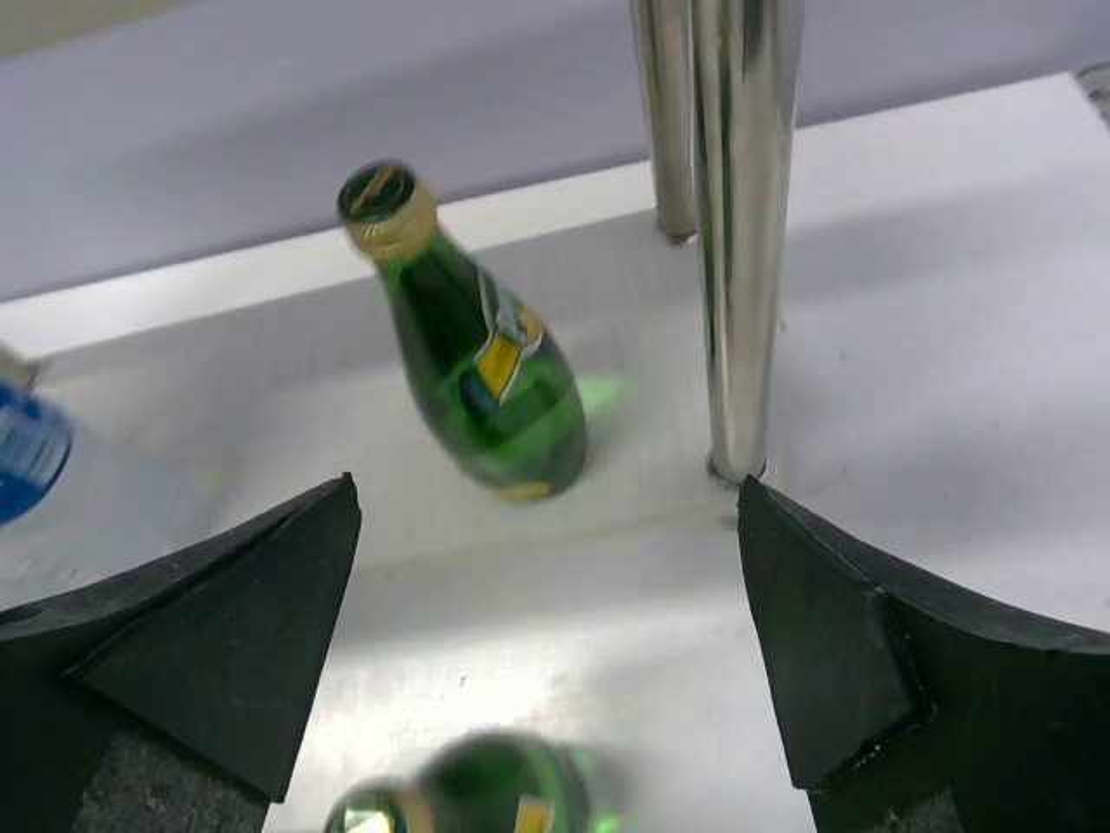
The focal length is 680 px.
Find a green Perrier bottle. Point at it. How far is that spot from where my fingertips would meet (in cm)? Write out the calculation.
Where the fingertips would meet: pixel (544, 497), depth ≈ 14.9 cm
Green Perrier bottle: pixel (491, 382), depth ≈ 25.4 cm
Forward = object depth − fingertip depth = 25.4 − 14.9 = 10.5 cm
Right of the fingertips ≈ -2.4 cm
Down from the fingertips ≈ -3.0 cm
Distance = √(forward² + right² + down²) = √(10.5² + (-2.4)² + (-3.0)²) = 11.2 cm
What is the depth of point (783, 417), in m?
0.409
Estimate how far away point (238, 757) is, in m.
0.098
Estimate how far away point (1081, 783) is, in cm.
5.2
